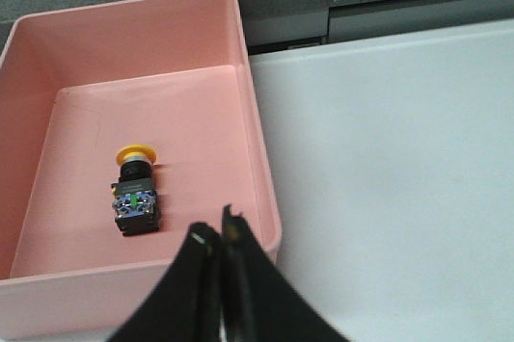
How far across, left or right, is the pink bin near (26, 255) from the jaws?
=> Left 16.7 cm.
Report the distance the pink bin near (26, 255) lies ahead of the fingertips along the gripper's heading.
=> Around 25.4 cm.
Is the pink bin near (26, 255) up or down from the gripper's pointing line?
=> Down.
